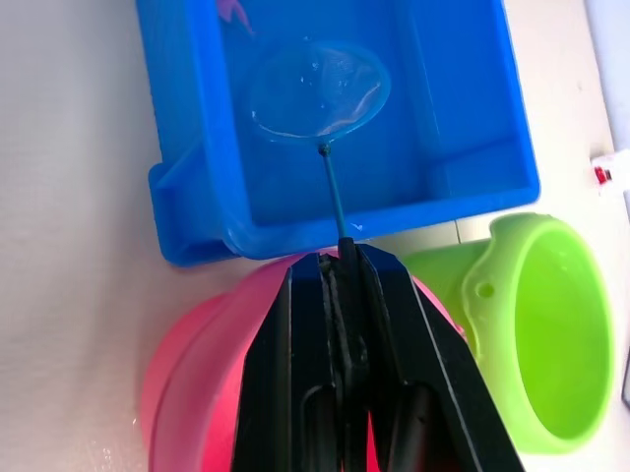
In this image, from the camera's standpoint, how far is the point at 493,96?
236 millimetres

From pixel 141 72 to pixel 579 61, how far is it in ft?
1.877

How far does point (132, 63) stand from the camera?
0.607 ft

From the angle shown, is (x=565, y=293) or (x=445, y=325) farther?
(x=565, y=293)

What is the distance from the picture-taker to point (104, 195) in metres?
0.170

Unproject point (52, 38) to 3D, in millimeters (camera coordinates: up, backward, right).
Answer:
(85, -167, -115)

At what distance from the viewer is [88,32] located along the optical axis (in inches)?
6.91

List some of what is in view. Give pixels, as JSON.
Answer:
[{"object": "net", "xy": [318, 88]}]

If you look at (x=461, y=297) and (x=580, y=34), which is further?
(x=580, y=34)

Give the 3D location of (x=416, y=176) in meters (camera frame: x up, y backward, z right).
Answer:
(0.040, -0.273, 0.072)

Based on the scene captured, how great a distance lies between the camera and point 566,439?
0.189 m

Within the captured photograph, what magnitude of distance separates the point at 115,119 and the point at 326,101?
10.0cm

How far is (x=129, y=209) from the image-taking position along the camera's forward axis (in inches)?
6.87

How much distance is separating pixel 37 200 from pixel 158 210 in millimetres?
47

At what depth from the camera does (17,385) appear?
0.145 m

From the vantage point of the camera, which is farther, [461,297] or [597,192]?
[597,192]

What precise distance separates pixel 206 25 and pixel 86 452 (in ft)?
0.560

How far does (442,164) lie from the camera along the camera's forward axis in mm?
267
